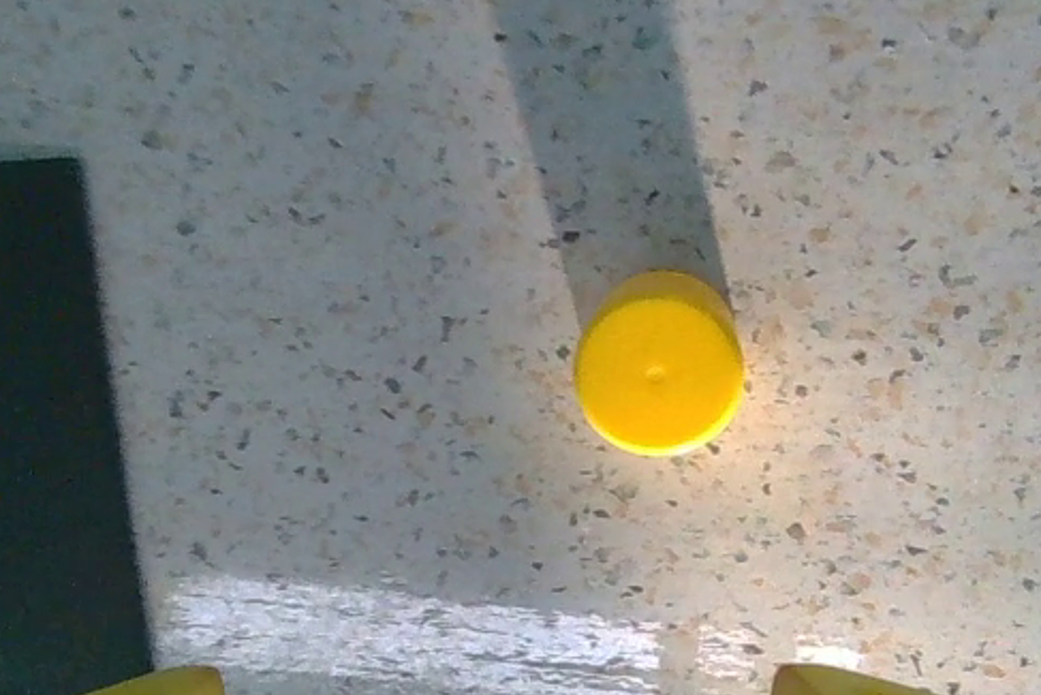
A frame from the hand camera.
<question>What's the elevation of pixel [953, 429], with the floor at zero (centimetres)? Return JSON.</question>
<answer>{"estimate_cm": 0.0}</answer>
